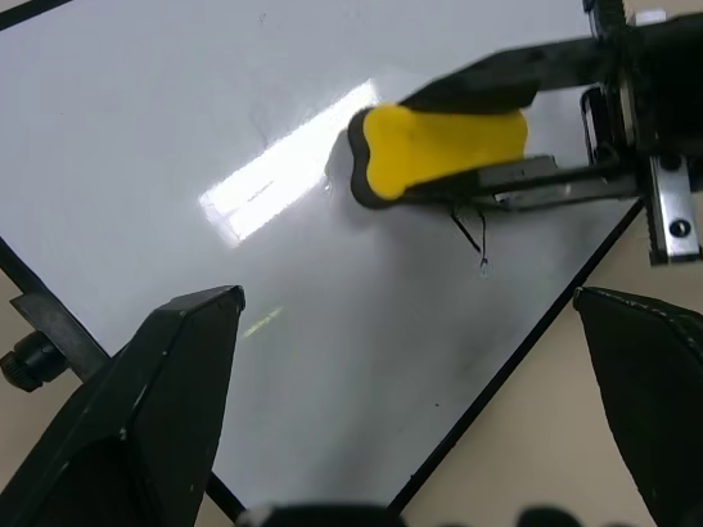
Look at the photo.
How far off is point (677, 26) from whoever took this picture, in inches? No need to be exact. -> Close to 6 in.
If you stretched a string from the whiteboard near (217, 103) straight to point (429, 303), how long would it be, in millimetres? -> They're about 103 mm apart.
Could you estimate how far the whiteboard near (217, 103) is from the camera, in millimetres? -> The depth is 173 mm.
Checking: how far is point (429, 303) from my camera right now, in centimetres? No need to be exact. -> That's 19 cm.
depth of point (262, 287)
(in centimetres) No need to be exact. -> The depth is 17 cm.
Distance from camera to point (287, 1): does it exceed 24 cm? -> No.
